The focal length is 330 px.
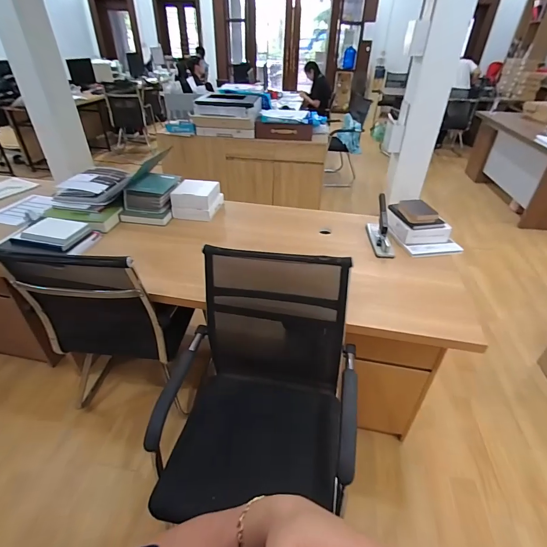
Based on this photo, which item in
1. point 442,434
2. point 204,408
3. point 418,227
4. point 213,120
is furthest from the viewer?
point 213,120

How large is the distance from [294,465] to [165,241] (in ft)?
2.945

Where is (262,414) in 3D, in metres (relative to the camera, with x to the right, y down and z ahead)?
(-0.038, 0.500, 1.171)

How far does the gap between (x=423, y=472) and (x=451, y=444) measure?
194mm

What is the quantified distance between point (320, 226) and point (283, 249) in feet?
0.845

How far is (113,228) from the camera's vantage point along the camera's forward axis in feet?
4.652

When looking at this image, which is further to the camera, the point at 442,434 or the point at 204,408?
the point at 442,434

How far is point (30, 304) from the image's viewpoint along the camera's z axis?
1.144 meters

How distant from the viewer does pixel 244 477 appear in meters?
1.085

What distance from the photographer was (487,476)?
1314mm

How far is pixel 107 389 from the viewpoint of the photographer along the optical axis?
5.056 feet

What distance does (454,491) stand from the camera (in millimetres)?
1273

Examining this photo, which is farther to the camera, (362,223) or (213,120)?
(213,120)

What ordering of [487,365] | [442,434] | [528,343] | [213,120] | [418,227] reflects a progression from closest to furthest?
[418,227]
[442,434]
[487,365]
[528,343]
[213,120]

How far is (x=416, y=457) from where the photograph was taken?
1373 mm

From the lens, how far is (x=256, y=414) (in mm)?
1167

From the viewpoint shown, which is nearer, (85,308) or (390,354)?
(390,354)

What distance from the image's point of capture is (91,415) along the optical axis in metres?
1.458

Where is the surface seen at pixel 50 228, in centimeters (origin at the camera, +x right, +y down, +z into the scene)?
(-89.7, -18.3, 133.1)

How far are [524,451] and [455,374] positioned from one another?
1.296 ft

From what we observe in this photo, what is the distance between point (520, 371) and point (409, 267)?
956mm

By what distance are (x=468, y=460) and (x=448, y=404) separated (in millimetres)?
248

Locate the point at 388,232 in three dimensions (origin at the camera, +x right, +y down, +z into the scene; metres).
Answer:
(0.485, -0.174, 1.397)
